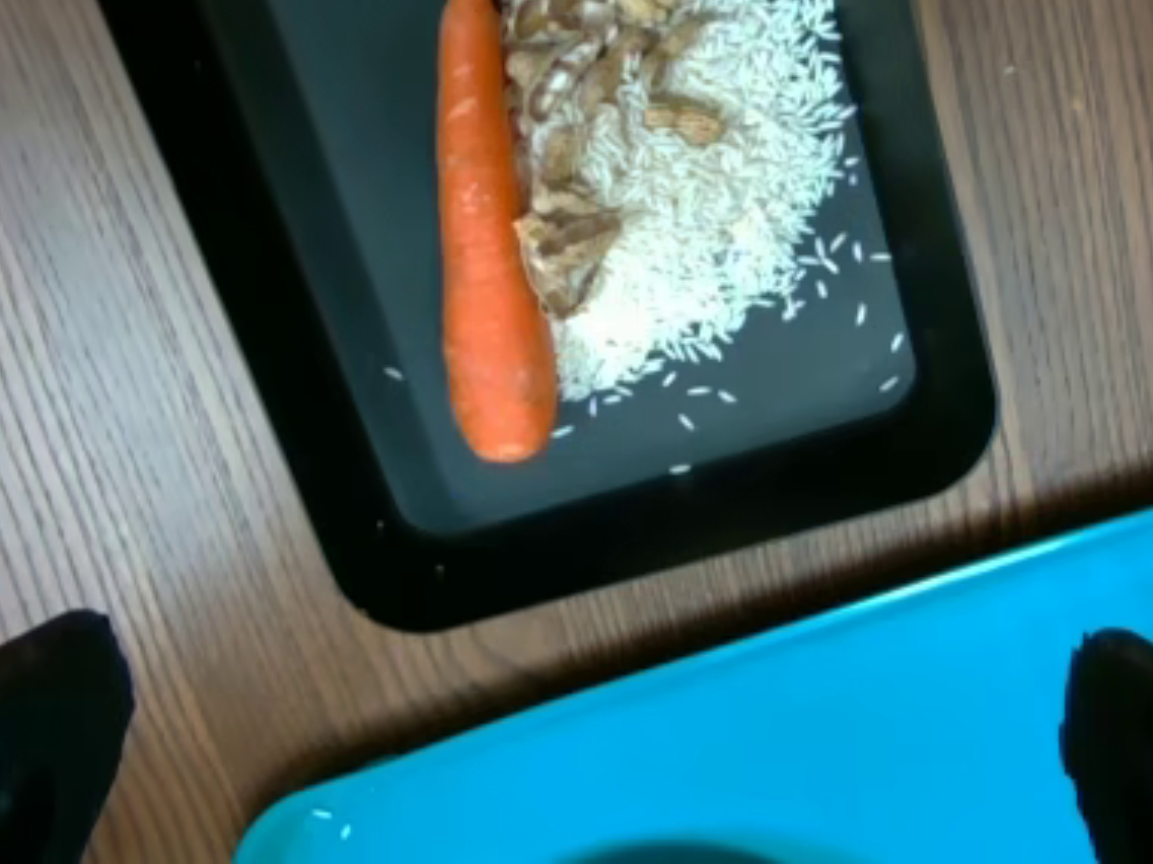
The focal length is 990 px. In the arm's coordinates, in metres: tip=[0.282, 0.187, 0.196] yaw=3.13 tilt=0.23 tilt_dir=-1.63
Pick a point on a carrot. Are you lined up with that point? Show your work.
Carrot: pixel (497, 345)
Going straight down, the gripper lands at: (592, 297)
Gap right in the image ≈ -0.026 m
Gap up in the image ≈ -0.012 m
Image right, in the arm's axes = (cos(yaw), sin(yaw)) = (cos(3.13), sin(3.13)) = (-1.000, 0.012)
Image up, in the arm's axes = (-sin(yaw), cos(yaw)) = (-0.012, -1.000)
Move = gap right × image right + gap up × image up = -0.026 × (-1.000, 0.012) + (-0.012) × (-0.012, -1.000) = (0.026, 0.012) m
Goal = tip + move = (0.282, 0.187) + (0.026, 0.012) = (0.308, 0.199) m
Distance to move = √(0.026² + 0.012²) = 0.029 m
Lined up (within 0.02 m)? 0.029 ≥ 0.02, so no
